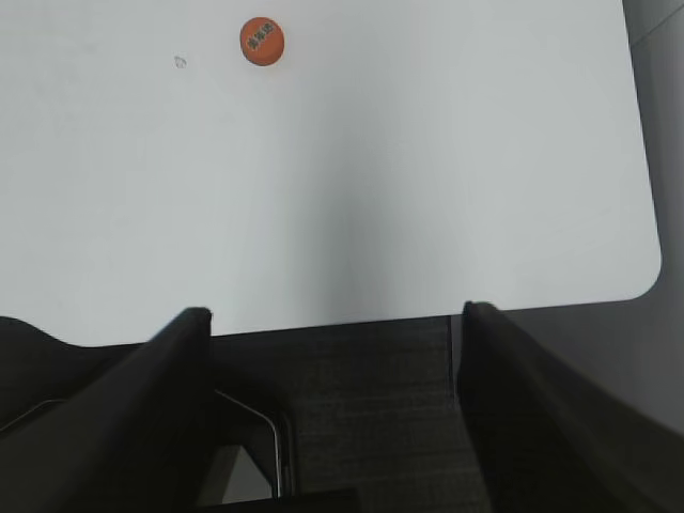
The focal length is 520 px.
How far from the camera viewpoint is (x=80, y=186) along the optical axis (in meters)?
0.341

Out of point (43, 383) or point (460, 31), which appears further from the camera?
point (43, 383)

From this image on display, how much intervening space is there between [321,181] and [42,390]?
34.44 inches

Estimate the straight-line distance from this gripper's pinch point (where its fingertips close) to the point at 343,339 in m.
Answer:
0.868

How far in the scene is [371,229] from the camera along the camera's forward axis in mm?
350

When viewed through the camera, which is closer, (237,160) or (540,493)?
(540,493)

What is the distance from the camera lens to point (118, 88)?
1.149 feet

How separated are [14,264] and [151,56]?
0.527 feet

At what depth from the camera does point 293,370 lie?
0.962 meters

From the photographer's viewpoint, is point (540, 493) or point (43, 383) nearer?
point (540, 493)

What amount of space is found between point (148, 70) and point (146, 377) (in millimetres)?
314

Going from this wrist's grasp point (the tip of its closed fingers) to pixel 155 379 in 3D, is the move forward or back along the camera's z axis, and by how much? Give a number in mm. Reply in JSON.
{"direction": "back", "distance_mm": 34}

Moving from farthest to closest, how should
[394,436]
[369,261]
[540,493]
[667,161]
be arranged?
[394,436], [667,161], [369,261], [540,493]

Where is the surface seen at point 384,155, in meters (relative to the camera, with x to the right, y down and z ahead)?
(0.027, -0.055, 0.356)

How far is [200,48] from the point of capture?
0.356 metres

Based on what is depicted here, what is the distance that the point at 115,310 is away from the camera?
333mm

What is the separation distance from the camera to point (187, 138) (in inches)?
13.74

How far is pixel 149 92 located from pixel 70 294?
14.0cm

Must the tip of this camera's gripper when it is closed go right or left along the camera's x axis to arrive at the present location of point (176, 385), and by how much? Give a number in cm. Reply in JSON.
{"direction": "left", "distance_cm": 2.9}

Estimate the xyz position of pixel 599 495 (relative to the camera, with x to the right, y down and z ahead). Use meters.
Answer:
(0.030, 0.030, 0.061)

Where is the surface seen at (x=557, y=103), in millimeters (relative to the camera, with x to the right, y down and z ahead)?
(148, -93, 367)

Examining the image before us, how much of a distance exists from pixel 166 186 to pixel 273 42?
0.118 m

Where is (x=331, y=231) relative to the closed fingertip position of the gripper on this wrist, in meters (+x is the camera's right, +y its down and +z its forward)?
(-0.007, -0.029, 0.227)

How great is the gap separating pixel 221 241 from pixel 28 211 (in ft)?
0.404

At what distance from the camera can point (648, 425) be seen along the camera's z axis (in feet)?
0.241

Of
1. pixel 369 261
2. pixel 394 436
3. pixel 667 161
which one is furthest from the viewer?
pixel 394 436

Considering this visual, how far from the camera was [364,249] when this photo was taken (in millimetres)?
348
